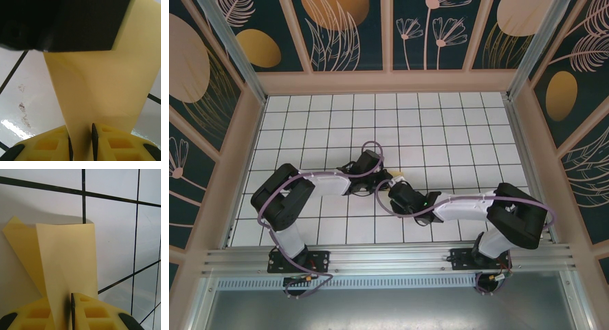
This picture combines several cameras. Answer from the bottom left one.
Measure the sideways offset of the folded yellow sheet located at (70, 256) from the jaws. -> Right by 0.2 centimeters
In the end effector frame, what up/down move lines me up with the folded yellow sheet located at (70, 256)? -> Up by 2.0 centimeters
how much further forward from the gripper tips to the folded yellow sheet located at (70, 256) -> ~2.6 centimeters
